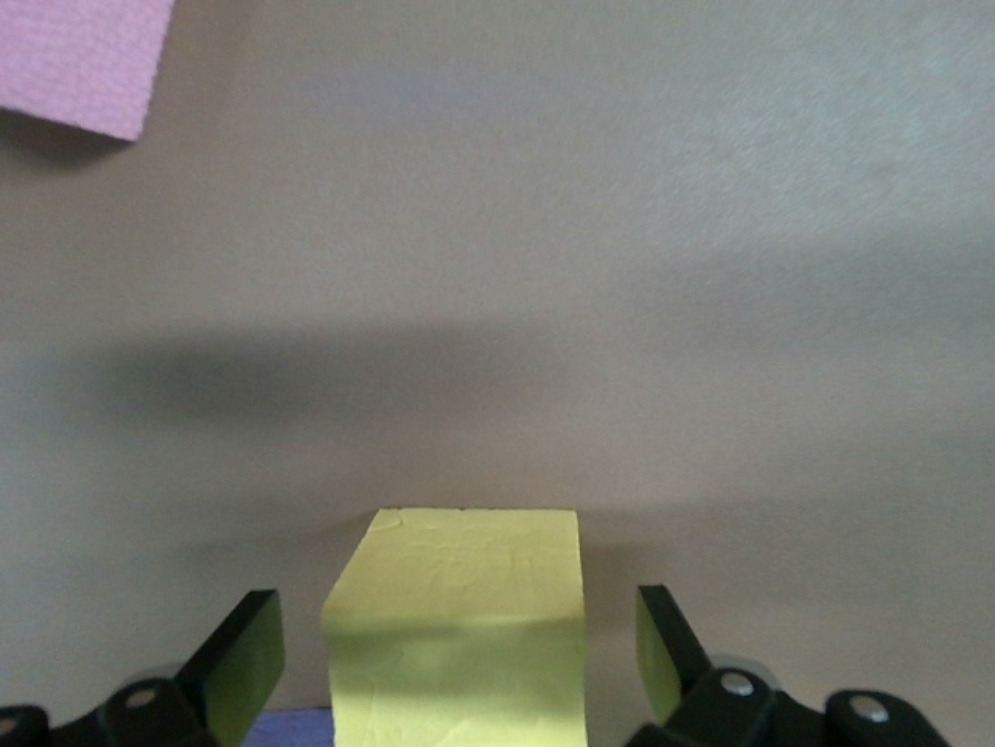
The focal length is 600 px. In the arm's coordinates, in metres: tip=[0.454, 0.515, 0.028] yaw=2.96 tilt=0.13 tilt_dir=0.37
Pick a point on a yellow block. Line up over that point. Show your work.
Yellow block: at (454, 610)
Going straight down, the gripper lands at: (461, 595)
Error right in the picture: about 0.003 m
Error up in the picture: about 0.012 m (as if seen from straight overhead; perspective puts the point's pixel below the landing spot)
Picture right, in the arm's axes = (cos(yaw), sin(yaw)) = (cos(2.96), sin(2.96)) = (-0.984, 0.181)
Picture up, in the arm's axes = (-sin(yaw), cos(yaw)) = (-0.181, -0.984)
Move = error right * picture right + error up * picture up = 0.003 * (-0.984, 0.181) + 0.012 * (-0.181, -0.984) = (-0.005, -0.011) m
New position = tip + move = (0.454, 0.515) + (-0.005, -0.011) = (0.449, 0.504) m
Length of the move = sqrt((-0.005)^2 + (-0.011)^2) = 0.012 m
Lined up before moving (within 0.02 m)? 0.012 < 0.02, so yes
